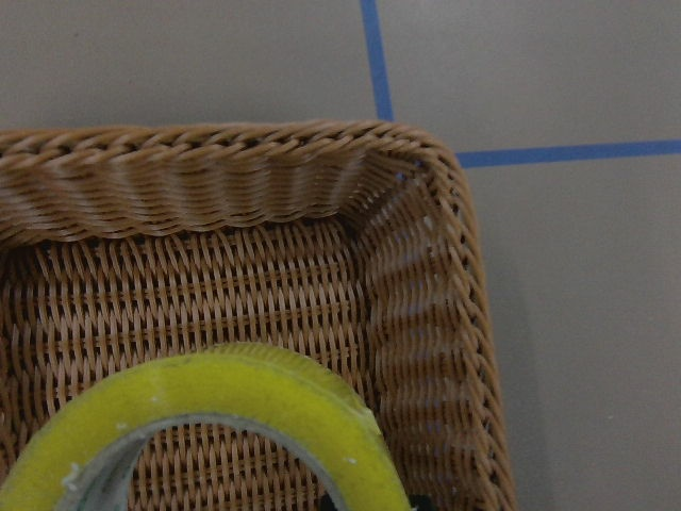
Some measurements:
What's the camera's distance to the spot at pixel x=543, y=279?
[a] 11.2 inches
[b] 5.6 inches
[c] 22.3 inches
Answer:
[a]
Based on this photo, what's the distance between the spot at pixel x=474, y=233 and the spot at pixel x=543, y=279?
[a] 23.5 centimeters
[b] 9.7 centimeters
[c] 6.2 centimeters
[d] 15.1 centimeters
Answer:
[b]
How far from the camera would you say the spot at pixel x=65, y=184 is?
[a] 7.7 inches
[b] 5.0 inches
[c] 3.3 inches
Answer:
[a]
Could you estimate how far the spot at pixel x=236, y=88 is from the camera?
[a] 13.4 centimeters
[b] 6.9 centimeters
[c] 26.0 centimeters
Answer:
[c]
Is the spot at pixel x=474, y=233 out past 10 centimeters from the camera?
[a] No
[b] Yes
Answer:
[b]
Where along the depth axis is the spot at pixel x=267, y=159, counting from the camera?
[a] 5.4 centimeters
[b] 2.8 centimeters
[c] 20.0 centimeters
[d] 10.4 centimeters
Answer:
[c]
